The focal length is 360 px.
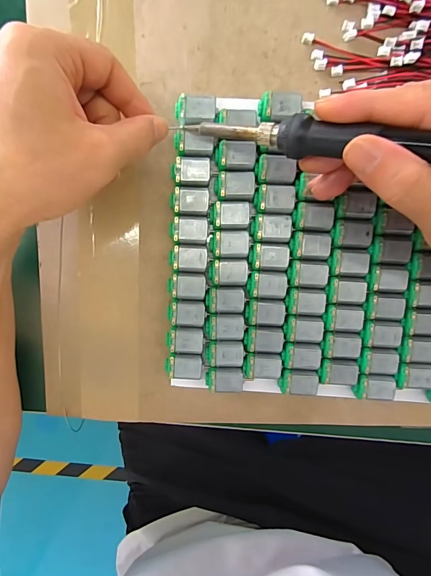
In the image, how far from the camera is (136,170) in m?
0.258

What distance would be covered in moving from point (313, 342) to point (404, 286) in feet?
0.234

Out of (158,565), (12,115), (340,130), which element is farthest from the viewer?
(158,565)

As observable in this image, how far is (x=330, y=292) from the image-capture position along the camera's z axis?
0.256 m

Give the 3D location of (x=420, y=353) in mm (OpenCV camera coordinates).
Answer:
(143, 47, 260)

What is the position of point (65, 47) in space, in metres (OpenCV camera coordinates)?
(-0.073, -0.114, 0.175)

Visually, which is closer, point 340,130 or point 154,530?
point 340,130

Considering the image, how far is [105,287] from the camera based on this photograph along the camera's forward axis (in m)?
0.261

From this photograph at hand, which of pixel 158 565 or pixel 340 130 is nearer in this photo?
pixel 340 130

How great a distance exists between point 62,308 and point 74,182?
0.386 feet

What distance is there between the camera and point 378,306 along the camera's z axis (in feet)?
0.840

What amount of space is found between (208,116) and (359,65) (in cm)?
10.8

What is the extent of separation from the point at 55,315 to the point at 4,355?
4.9 centimetres

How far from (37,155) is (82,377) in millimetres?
166

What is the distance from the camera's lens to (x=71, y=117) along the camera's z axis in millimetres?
171

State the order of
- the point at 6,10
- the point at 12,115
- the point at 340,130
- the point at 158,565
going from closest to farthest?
1. the point at 12,115
2. the point at 340,130
3. the point at 6,10
4. the point at 158,565

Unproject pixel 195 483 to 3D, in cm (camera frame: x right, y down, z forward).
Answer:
(-2.6, 24.2, 42.1)

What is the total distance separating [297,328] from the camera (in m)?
0.254

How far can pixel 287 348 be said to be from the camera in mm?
257

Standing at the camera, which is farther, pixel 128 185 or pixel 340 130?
pixel 128 185

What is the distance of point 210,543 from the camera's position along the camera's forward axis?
0.316 metres

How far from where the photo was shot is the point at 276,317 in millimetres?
254

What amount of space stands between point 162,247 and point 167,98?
0.336ft
